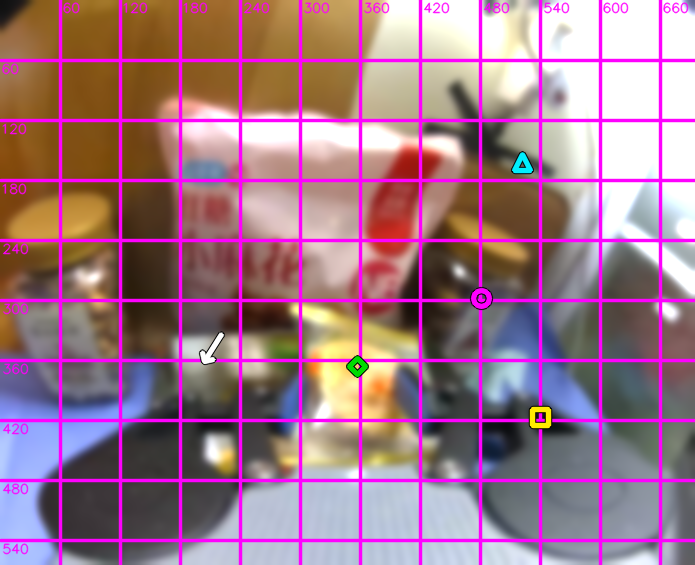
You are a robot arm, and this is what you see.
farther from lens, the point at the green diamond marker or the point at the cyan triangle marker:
point at the cyan triangle marker
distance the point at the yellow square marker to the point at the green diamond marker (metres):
0.089
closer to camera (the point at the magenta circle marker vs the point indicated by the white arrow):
point indicated by the white arrow
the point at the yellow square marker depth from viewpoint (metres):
0.080
